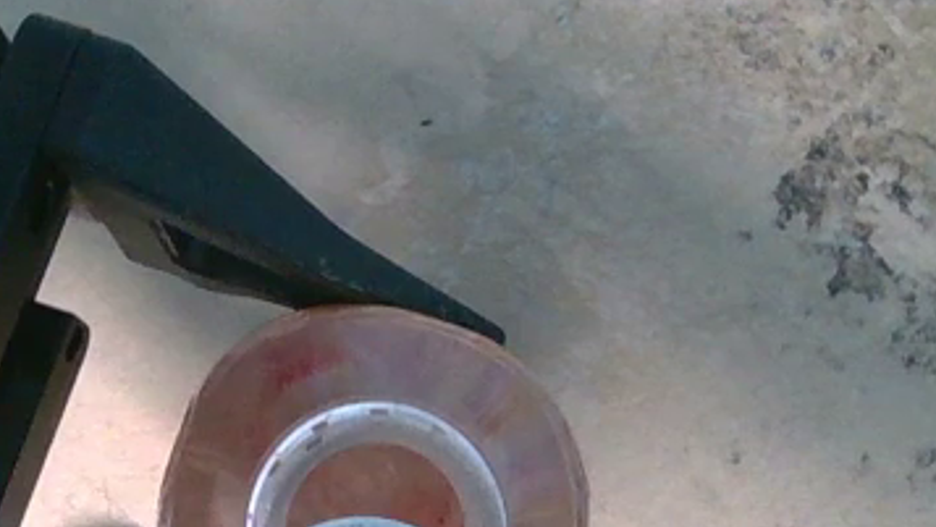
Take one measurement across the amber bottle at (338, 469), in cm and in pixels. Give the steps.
Actual size ≈ 5.7 cm
Opposite edges: (167, 467), (586, 474)
Size in the image = √((586 - 167)² + (474 - 467)²) = 419 px
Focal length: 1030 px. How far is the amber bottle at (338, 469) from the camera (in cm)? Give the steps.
Depth = focal length · actual size / size in the image = 1030 · 5.7 / 419 = 14.0 cm
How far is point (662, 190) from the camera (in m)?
0.30
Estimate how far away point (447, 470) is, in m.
0.13
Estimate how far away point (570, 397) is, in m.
0.29
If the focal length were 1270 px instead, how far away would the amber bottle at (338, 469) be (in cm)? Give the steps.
Depth = focal length · actual size / size in the image = 1270 · 5.7 / 419 = 17.3 cm
